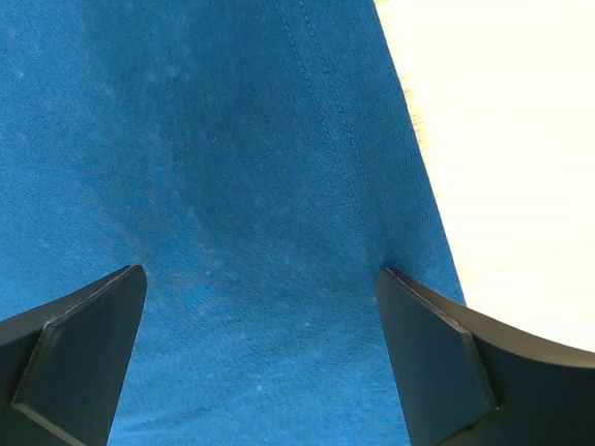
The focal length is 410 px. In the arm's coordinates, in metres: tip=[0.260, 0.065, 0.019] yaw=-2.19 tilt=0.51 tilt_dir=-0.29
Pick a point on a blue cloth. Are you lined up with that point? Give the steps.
Blue cloth: pixel (209, 135)
Where the gripper would land: (263, 266)
Offset right in the image ~ -0.019 m
Offset up in the image ~ 0.050 m
Image right, in the arm's axes = (cos(yaw), sin(yaw)) = (cos(-2.19), sin(-2.19)) = (-0.580, -0.814)
Image up, in the arm's axes = (-sin(yaw), cos(yaw)) = (0.814, -0.580)
Move = offset right * image right + offset up * image up = -0.019 * (-0.580, -0.814) + 0.050 * (0.814, -0.580) = (0.052, -0.014) m
Target = tip + move = (0.260, 0.065) + (0.052, -0.014) = (0.312, 0.051) m
Length of the move = sqrt(0.052**2 + (-0.014)**2) = 0.054 m
Lined up (within 0.02 m)? 0.054 >= 0.02, so no
